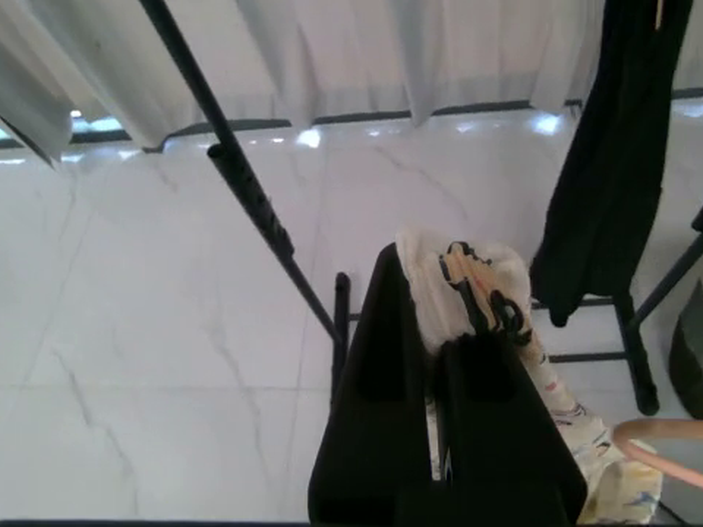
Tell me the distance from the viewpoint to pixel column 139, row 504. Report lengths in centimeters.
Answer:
Roughly 111.0 cm from the viewpoint.
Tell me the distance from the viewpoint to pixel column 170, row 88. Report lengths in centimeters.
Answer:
Roughly 157.0 cm from the viewpoint.
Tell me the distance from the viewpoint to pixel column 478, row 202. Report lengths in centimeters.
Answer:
Roughly 136.4 cm from the viewpoint.
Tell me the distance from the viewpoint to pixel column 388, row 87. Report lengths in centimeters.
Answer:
Roughly 149.7 cm from the viewpoint.
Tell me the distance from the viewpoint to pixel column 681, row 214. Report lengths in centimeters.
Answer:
Roughly 122.9 cm from the viewpoint.
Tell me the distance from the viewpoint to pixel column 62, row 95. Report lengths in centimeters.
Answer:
Roughly 162.7 cm from the viewpoint.
